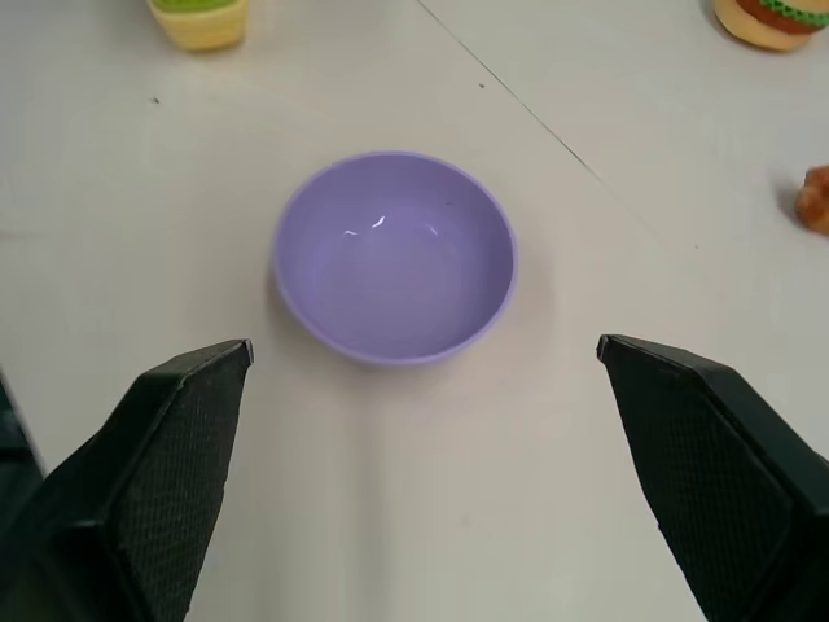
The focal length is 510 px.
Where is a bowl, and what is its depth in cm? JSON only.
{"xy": [393, 258], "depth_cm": 30.4}
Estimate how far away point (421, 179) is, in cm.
30.1
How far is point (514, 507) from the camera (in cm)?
26.2
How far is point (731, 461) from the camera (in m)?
0.07
